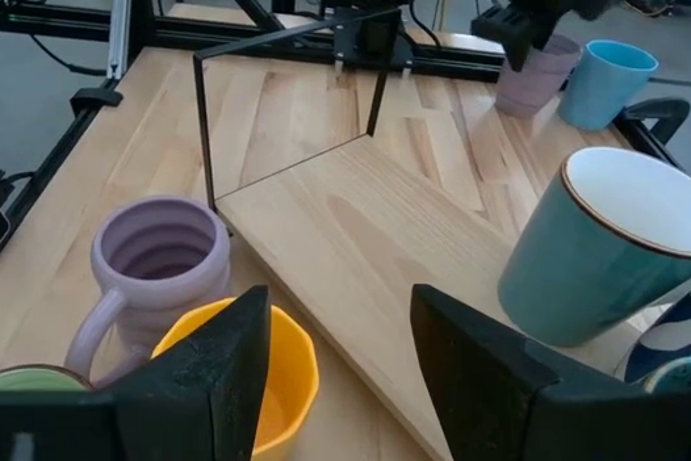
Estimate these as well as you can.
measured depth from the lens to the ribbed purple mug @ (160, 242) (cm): 31.0
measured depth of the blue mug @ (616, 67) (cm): 56.6
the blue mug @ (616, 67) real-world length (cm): 12.9
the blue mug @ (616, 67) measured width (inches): 3.3
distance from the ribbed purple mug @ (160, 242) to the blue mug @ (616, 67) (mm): 626
